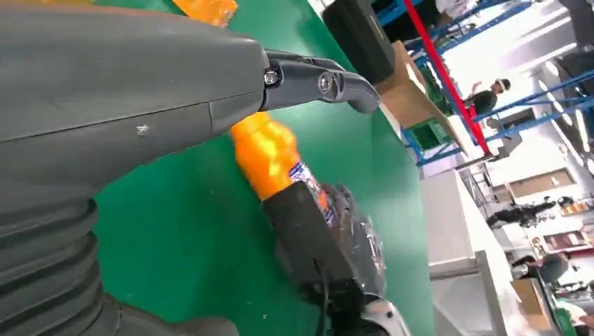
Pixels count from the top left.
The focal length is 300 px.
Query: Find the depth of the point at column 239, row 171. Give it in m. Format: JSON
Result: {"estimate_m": 0.348}
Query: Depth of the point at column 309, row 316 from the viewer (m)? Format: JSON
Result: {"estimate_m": 0.349}
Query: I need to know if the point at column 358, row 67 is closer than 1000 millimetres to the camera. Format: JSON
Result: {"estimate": true}
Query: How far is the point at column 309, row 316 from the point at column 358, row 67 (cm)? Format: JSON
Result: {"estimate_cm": 64.2}
